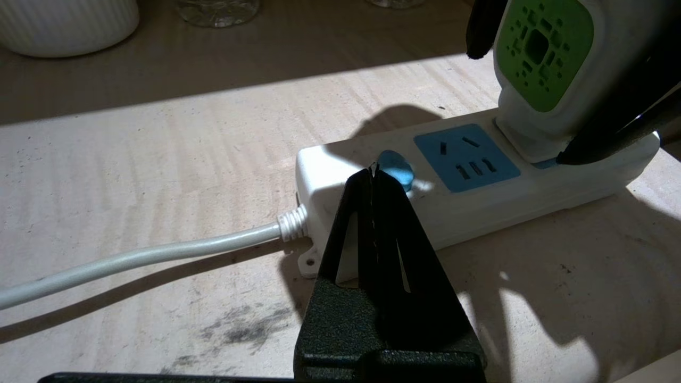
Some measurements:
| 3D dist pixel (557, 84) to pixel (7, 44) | 0.29m |
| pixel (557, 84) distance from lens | 0.11m |
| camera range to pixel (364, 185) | 0.11m |
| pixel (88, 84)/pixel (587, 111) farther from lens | pixel (88, 84) |
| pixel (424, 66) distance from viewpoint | 0.23m |
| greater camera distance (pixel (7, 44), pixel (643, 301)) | pixel (7, 44) |
